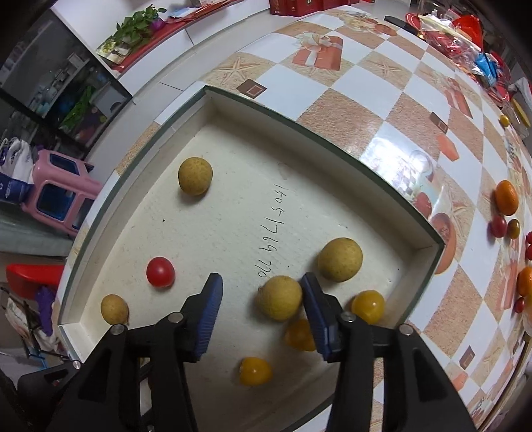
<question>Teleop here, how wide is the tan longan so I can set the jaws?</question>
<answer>That'd be about 26mm.</answer>
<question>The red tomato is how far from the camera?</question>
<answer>Depth: 124mm.</answer>
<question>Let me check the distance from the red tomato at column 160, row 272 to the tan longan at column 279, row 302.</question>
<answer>It's about 80mm.</answer>
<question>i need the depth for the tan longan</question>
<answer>About 104mm.</answer>
